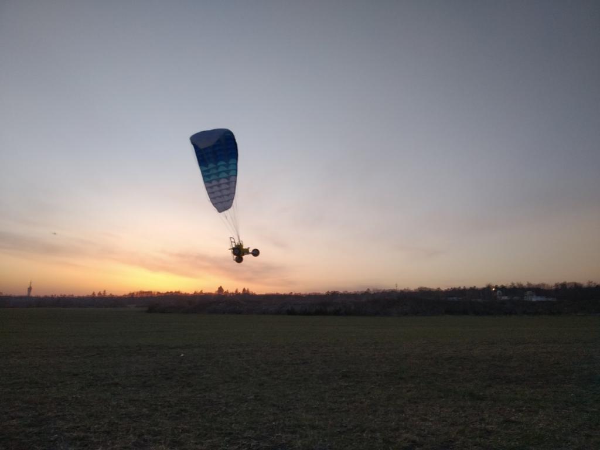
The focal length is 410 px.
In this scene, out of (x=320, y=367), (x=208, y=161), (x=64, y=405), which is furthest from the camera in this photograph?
(x=208, y=161)

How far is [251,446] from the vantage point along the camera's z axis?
7.85m

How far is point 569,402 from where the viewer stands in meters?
10.9

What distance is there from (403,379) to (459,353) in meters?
7.44

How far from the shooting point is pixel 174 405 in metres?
10.8

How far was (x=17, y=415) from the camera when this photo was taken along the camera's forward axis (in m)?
9.71

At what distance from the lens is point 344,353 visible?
2033cm

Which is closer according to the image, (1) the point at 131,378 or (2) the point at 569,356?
(1) the point at 131,378

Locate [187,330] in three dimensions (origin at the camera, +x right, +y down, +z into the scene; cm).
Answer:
(-969, 908, 3541)

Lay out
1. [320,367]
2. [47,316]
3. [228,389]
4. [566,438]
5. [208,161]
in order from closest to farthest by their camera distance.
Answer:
[566,438], [228,389], [320,367], [208,161], [47,316]

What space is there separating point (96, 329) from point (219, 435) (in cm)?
3241

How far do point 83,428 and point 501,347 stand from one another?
20.4 metres

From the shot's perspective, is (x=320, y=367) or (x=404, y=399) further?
(x=320, y=367)

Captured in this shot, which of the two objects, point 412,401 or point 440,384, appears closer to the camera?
point 412,401

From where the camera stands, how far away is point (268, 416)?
387 inches

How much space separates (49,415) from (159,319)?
49.9 m

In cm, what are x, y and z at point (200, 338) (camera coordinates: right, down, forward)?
(-674, 768, 2764)

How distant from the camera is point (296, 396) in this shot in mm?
11859

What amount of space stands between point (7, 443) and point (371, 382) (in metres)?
9.90

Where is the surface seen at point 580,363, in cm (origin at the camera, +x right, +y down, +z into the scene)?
(1139, 563, 1666)

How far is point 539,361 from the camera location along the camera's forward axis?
17.2 m

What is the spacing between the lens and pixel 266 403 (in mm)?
11078

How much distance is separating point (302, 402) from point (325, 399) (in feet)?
2.36
